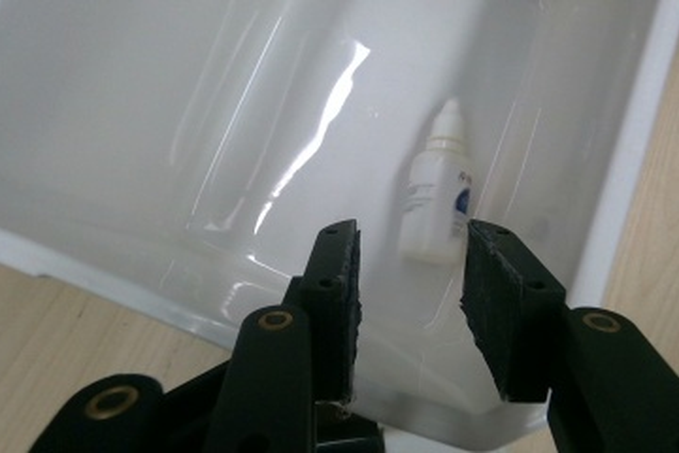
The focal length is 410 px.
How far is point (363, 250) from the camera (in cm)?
22.6
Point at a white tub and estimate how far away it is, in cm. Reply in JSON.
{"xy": [629, 178], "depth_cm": 9.8}
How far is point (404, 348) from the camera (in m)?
0.216
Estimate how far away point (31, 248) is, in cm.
10.1
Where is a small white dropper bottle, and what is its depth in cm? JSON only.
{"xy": [436, 193], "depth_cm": 21.4}
